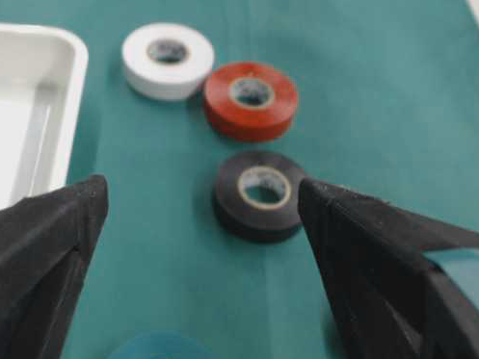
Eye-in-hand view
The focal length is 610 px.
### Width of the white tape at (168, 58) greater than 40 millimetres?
Yes.

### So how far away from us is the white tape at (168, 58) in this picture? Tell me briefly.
Around 529 millimetres.

